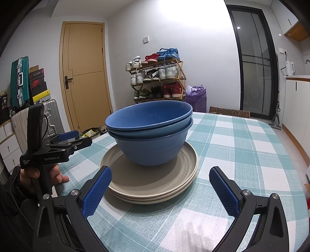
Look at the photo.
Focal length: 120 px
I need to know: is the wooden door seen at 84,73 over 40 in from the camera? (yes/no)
yes
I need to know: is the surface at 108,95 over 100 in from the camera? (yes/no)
no
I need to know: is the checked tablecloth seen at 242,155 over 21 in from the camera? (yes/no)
no
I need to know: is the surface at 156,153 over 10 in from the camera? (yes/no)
no
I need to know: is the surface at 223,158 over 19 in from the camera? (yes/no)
no
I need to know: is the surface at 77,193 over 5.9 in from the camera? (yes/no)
no
